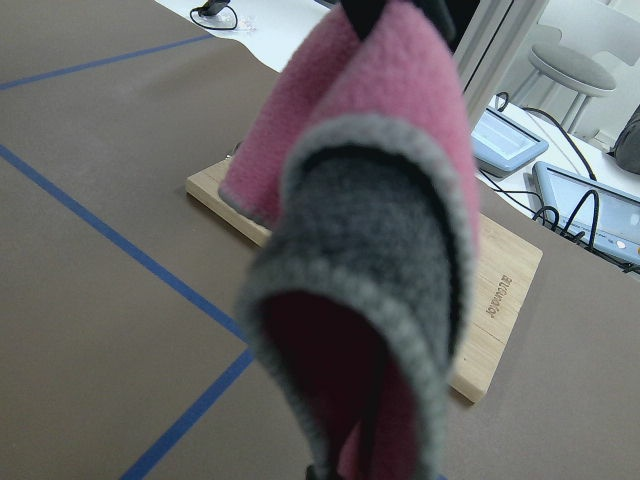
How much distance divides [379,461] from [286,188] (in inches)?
2.20

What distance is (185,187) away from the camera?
0.46 metres

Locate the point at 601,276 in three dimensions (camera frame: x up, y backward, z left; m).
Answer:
(-0.046, -0.560, -0.340)

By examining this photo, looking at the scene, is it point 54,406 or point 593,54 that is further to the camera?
point 593,54

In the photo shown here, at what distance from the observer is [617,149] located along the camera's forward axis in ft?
3.67

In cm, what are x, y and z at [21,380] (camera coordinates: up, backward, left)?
(-9.0, -29.2, 19.0)

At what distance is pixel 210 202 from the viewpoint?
443mm

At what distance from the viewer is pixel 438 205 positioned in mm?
74

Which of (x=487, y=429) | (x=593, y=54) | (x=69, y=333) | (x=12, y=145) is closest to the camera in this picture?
(x=69, y=333)

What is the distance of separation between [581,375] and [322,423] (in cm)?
43.1

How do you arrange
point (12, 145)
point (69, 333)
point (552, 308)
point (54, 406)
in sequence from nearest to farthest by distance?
point (54, 406) → point (69, 333) → point (12, 145) → point (552, 308)

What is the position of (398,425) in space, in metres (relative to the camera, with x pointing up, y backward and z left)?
(-0.034, -0.084, -0.014)

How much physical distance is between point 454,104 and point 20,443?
0.31 m

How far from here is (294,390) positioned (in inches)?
3.39

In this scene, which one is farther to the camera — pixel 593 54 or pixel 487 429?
pixel 593 54

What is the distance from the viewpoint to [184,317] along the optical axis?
0.36m

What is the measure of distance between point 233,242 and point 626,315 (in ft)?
1.45

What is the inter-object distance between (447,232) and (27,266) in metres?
0.37

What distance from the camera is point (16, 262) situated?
35.0 centimetres

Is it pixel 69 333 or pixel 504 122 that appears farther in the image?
pixel 504 122

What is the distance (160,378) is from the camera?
1.045 ft

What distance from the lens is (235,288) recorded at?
39.1 centimetres
